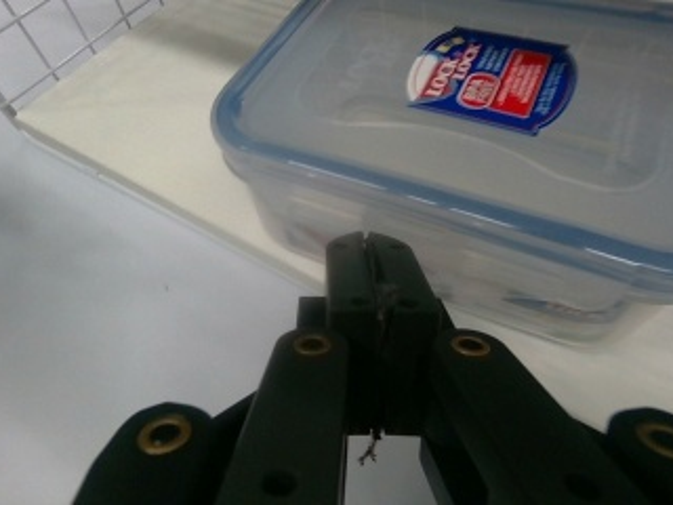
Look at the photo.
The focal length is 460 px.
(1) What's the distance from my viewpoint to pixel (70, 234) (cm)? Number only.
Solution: 18.3
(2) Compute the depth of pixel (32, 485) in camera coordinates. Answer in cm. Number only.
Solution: 13.0
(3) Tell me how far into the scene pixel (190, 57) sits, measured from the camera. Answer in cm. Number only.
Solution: 22.2
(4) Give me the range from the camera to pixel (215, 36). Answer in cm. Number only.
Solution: 23.1
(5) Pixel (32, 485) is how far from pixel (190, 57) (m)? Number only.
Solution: 0.189
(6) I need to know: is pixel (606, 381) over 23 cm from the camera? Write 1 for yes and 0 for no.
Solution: 0
